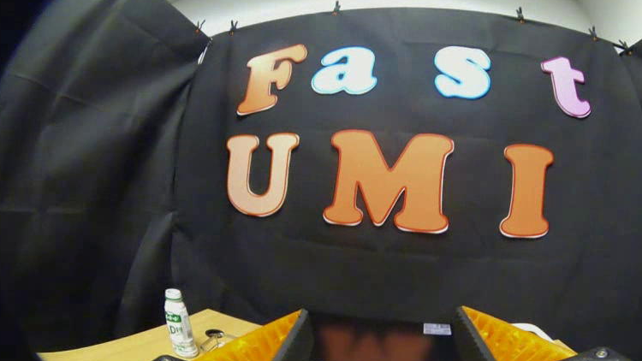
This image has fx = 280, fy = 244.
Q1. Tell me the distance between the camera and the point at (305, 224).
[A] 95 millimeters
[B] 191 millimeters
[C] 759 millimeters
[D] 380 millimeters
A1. C

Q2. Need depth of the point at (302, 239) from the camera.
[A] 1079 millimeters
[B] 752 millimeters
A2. B

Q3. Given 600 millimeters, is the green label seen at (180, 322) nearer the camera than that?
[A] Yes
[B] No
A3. A

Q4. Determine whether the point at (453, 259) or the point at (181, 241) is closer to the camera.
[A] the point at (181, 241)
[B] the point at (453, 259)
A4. B

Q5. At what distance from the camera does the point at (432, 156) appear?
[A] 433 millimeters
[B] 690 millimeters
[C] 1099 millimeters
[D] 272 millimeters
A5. B

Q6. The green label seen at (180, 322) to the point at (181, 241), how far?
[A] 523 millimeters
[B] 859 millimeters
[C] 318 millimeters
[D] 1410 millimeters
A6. A

